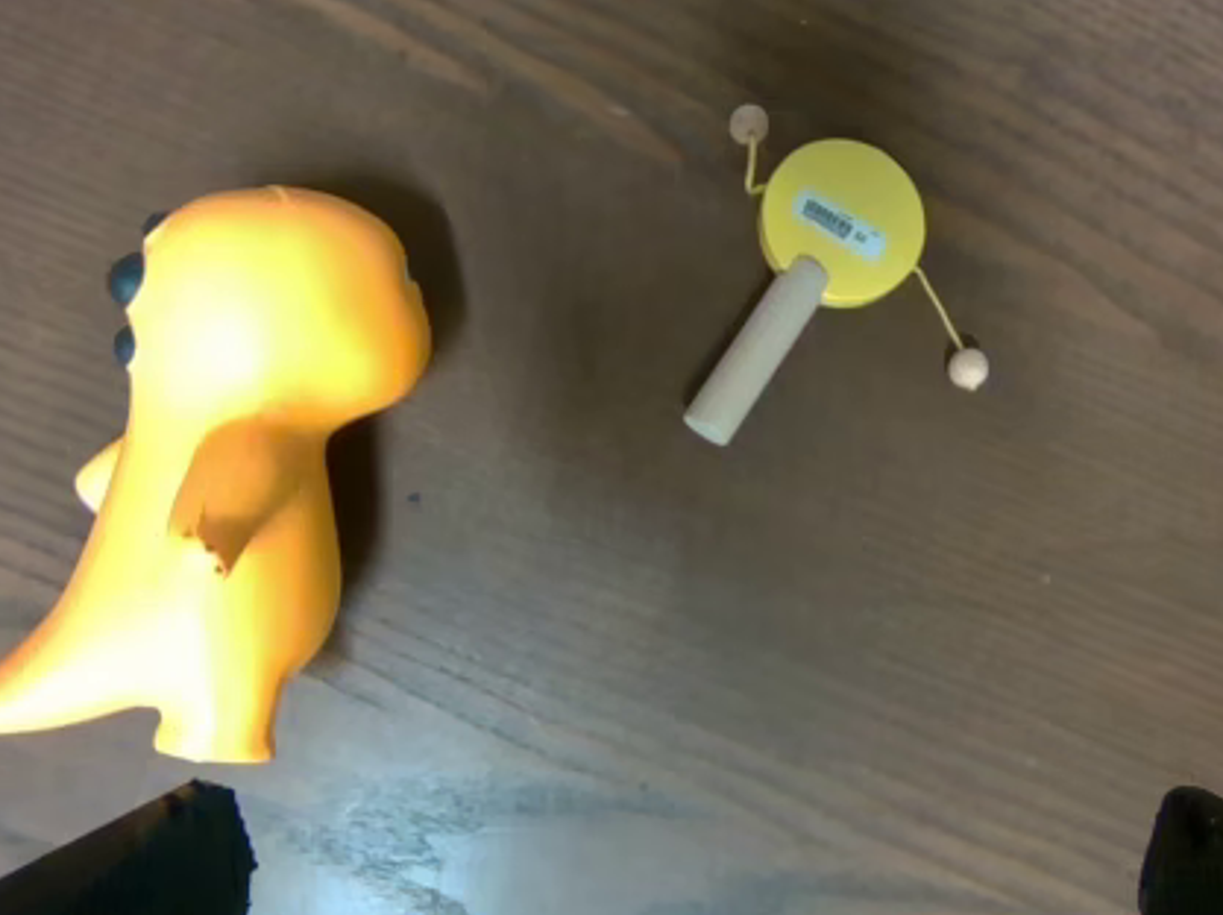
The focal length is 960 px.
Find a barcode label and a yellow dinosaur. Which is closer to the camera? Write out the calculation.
Barcode label: pixel (822, 212), depth ≈ 28.0 cm
Yellow dinosaur: pixel (274, 350), depth ≈ 21.7 cm
Depths: 21.7 < 28.0
Answer: yellow dinosaur
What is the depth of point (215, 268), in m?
0.213
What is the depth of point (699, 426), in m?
0.274
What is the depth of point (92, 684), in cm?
21.1
